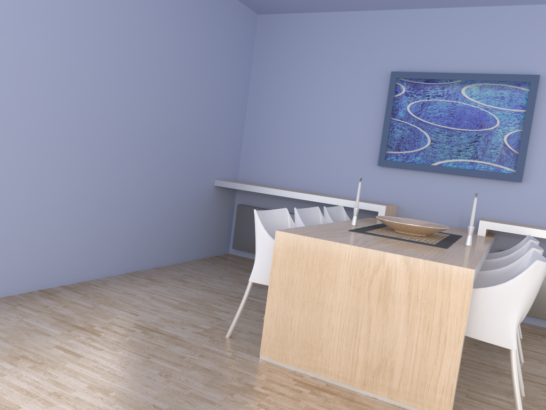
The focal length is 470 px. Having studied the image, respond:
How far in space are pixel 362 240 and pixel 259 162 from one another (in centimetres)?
282

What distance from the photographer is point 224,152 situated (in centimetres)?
506

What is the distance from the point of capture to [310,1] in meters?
4.64

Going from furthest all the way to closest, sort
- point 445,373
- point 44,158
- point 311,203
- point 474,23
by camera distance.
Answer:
point 311,203 → point 474,23 → point 44,158 → point 445,373

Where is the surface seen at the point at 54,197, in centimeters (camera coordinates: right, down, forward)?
(-152, -5, 328)

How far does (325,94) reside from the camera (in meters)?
4.89

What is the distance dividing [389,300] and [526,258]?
0.86 metres

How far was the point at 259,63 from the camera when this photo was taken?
5.24 meters

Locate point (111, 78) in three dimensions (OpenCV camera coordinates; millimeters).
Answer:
(-1219, -954, 3561)

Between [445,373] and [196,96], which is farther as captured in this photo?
[196,96]

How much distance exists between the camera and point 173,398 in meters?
2.07

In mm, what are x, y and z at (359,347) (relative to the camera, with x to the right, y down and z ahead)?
(427, 708, 2347)

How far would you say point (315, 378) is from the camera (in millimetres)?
2446

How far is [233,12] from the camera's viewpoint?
15.8ft

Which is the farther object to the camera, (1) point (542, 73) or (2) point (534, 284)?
(1) point (542, 73)

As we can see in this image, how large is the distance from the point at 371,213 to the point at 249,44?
2267 millimetres

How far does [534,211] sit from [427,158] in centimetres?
100

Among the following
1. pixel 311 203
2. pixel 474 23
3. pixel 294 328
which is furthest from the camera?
pixel 311 203

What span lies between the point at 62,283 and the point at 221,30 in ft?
9.22

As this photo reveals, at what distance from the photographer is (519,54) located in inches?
160

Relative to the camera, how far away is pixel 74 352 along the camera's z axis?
239cm

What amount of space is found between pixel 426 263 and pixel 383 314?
327 millimetres

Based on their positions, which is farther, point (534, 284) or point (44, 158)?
point (44, 158)
